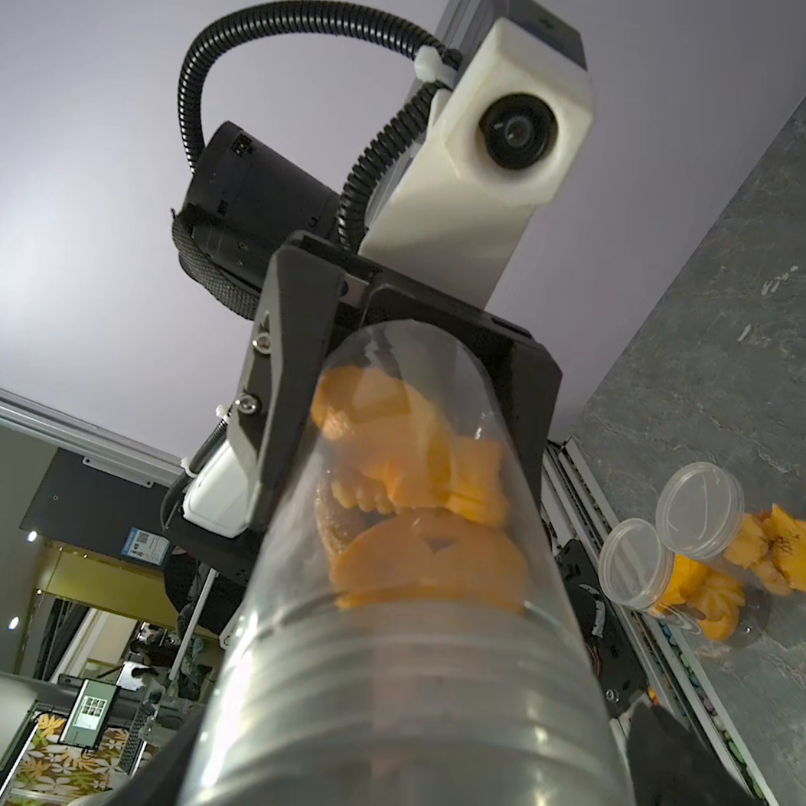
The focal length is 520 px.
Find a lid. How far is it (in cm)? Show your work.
Pixel: (700, 505)
Edge pixels: (684, 555), (715, 466)
Apparent size = √((715 − 684)² + (555 − 466)²) = 94 px
Physical size ≈ 6.2 cm
Distance from the camera = focal length × physical size ÷ apparent size = 520 × 6.2 ÷ 94 = 34.3 cm
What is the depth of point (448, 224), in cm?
16.6
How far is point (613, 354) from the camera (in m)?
0.717
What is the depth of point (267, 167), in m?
0.231
